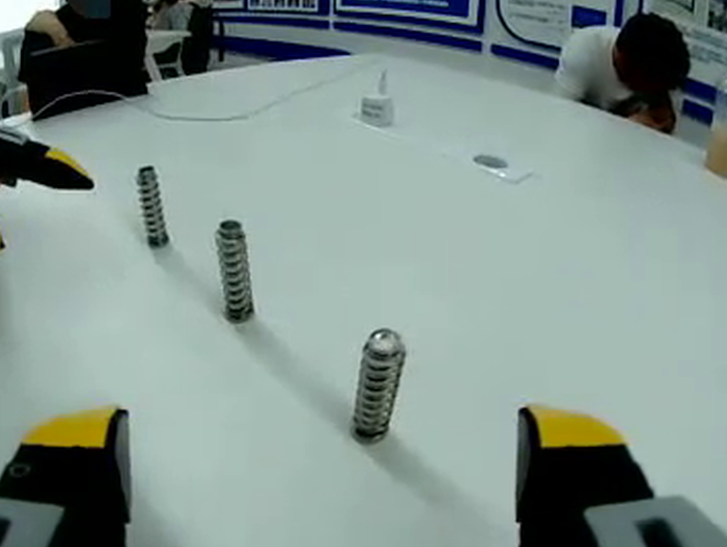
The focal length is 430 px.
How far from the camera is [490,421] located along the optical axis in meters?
0.189

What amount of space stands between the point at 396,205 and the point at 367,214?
0.096 feet

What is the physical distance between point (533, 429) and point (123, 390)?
0.583 ft

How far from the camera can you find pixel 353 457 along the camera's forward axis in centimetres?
17.1

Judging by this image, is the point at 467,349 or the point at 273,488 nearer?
the point at 273,488

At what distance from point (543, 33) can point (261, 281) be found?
84.43 inches

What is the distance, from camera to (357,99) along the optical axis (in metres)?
0.663

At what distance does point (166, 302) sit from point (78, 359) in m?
0.065

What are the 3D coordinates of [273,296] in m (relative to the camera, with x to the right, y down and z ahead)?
(-0.053, 0.014, 0.252)

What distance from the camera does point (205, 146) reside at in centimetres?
45.0

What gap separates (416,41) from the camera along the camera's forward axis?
90.71 inches

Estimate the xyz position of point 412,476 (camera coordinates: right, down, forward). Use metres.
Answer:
(0.021, 0.085, 0.165)

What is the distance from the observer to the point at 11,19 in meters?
2.561

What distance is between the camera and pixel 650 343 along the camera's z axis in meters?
0.231

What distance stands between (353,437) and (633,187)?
458 millimetres

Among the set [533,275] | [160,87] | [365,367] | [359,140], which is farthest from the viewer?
[160,87]

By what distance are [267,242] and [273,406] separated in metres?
0.141

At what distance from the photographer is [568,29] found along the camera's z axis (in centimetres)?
167.0

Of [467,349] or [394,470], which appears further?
[467,349]

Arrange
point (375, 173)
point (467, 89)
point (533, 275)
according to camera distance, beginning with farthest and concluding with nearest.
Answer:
point (467, 89) > point (375, 173) > point (533, 275)

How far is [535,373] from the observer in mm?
214

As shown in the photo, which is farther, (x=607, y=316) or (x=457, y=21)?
(x=457, y=21)

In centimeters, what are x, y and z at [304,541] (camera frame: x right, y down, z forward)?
(-1.9, 10.1, 13.8)
